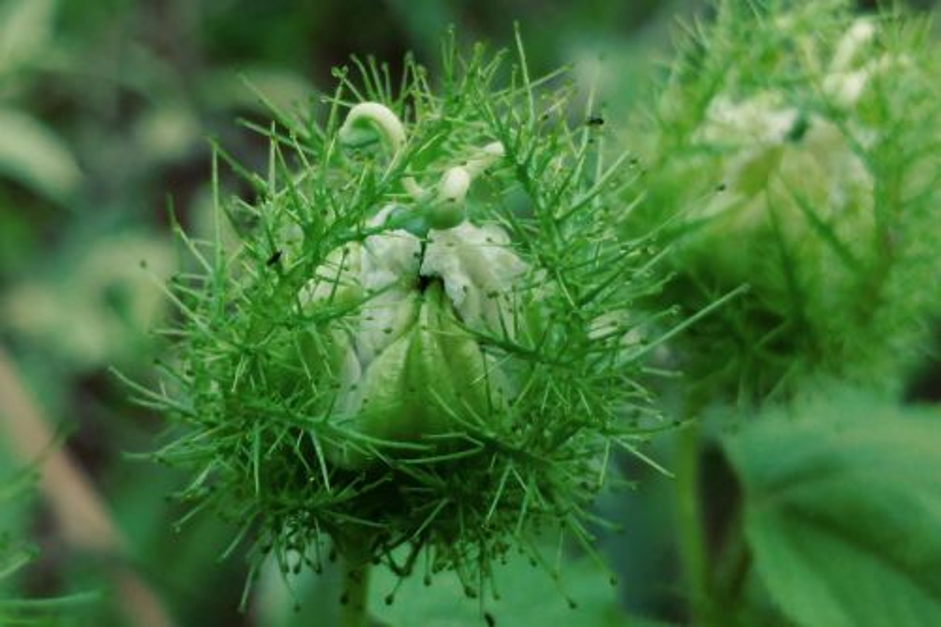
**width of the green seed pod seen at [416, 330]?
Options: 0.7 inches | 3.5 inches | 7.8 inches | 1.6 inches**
1.6 inches

